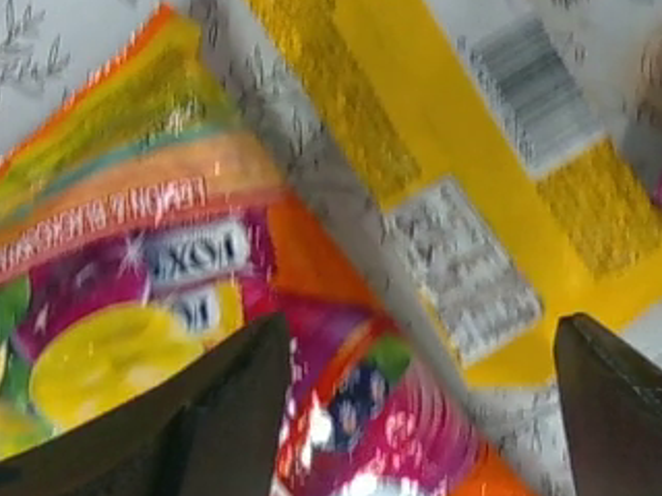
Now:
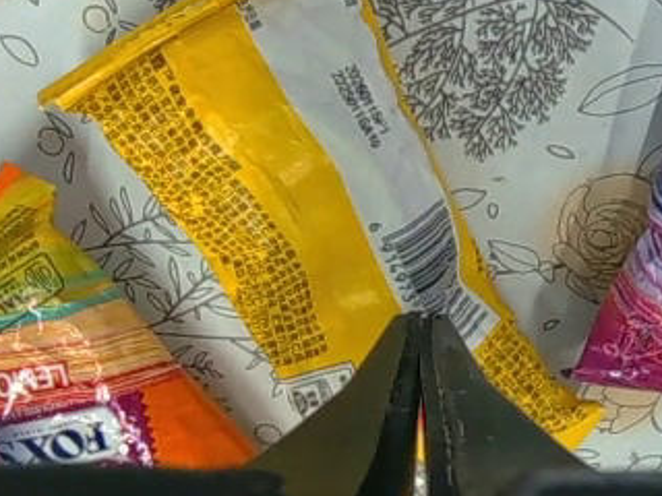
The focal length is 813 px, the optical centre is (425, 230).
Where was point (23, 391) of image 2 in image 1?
[169, 206]
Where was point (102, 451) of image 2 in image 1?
[231, 262]
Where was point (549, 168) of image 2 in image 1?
[631, 11]
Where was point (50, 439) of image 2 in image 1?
[189, 249]
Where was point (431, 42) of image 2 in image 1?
out of view
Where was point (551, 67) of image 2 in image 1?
out of view
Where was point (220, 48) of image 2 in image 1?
out of view
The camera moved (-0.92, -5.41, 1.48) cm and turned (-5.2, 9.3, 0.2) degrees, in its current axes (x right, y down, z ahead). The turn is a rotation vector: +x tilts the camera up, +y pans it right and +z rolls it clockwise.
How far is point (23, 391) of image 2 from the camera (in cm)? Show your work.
Same point in image 1: (169, 206)
Lens distortion: small
Corrected for the turn = (169, 206) rotated by (5.2, -9.3, -0.2) degrees = (12, 129)
Shift in y = 129 - 391 = -262 px
Pixels from centre = 129 - 230 = -101 px
Depth = (focal length · move down - pixels from centre · move ahead) / shift = (813 · (-5.41) - (-101) · 1.48) / (-262) = (-4398.33 - (-149.48)) / (-262) = -4248.85 / (-262) = 16.2 cm
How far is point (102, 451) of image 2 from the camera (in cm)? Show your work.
Same point in image 1: (231, 262)
Lens distortion: small
Corrected for the turn = (231, 262) rotated by (5.2, -9.3, -0.2) degrees = (84, 189)
Shift in y = 189 - 451 = -262 px
Pixels from centre = 189 - 230 = -41 px
Depth = (focal length · move down - pixels from centre · move ahead) / shift = (813 · (-5.41) - (-41) · 1.48) / (-262) = (-4398.33 - (-60.68)) / (-262) = -4337.65 / (-262) = 16.6 cm
